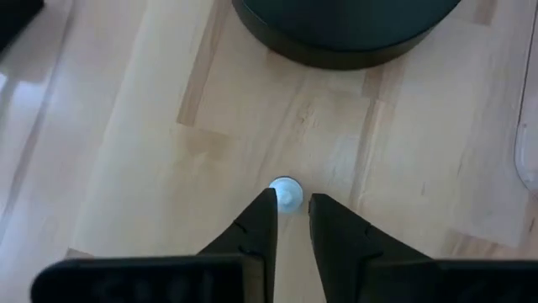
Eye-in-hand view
Prompt: How far away is the white cap at [287, 187] from the hand's fingertips? Answer in a sentence.
Response: From the end effector fingertips to the white cap at [287, 187] it is 5.1 cm.

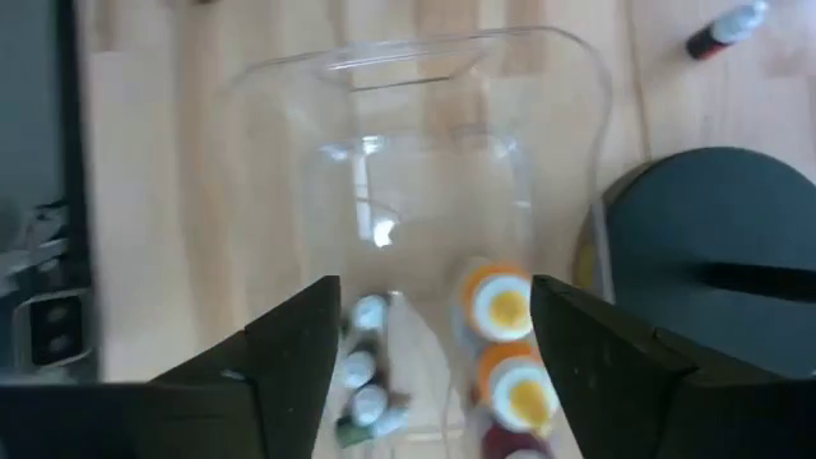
Prompt: How far away is the tray at [421, 166] from the hand's fingertips? Answer in a sentence.
Response: From the end effector fingertips to the tray at [421, 166] it is 17.5 cm.

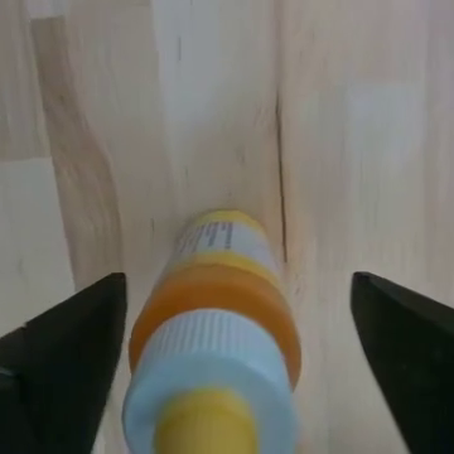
Prompt: How far away is the small orange-and-yellow food coloring bottle at [215, 334] from the hand's fingertips? Answer in a sentence.
Response: From the end effector fingertips to the small orange-and-yellow food coloring bottle at [215, 334] it is 4.7 cm.

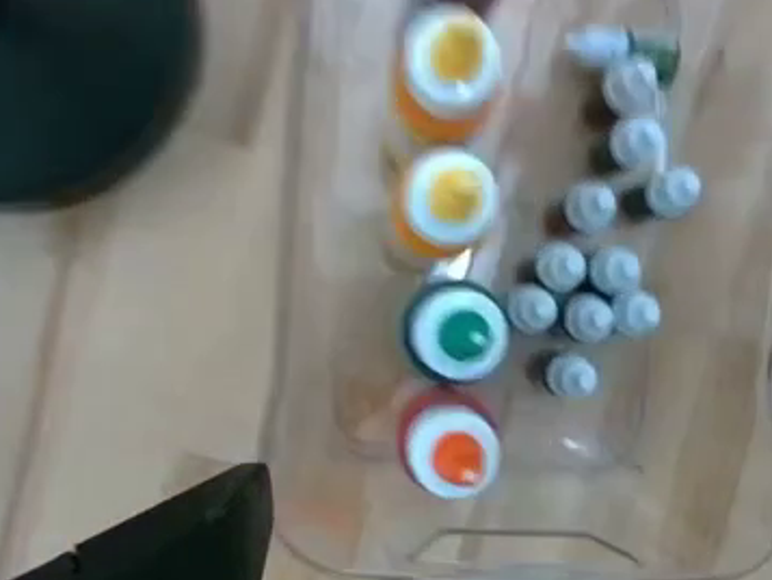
Prompt: How far away is the tray at [509, 555] from the hand's fingertips? Answer in a sentence.
Response: From the end effector fingertips to the tray at [509, 555] it is 22.1 cm.

